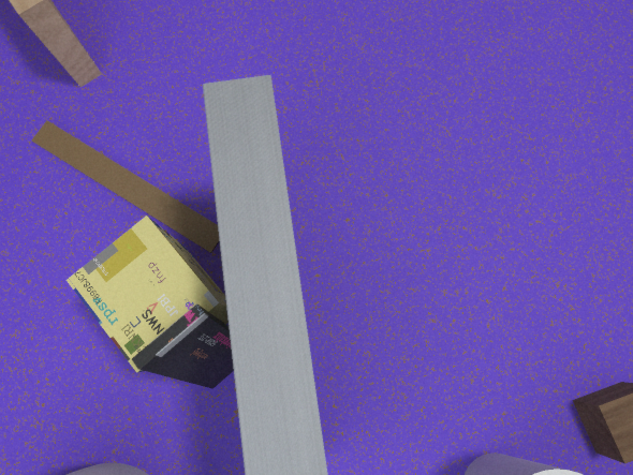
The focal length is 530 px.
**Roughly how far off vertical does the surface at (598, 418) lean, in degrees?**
About 1°

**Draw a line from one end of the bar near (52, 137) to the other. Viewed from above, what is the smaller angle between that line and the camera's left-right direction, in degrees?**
About 31°

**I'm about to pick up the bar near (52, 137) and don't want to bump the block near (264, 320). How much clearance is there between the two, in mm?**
About 17mm

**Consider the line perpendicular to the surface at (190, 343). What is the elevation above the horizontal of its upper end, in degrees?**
About 12°

